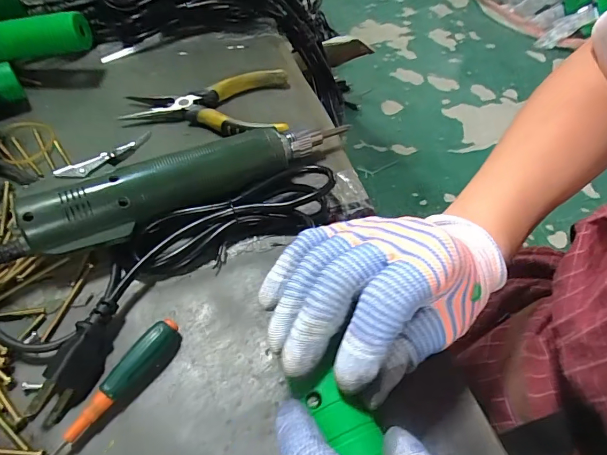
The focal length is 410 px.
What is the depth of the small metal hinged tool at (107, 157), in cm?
28.4
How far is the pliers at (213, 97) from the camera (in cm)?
38.5
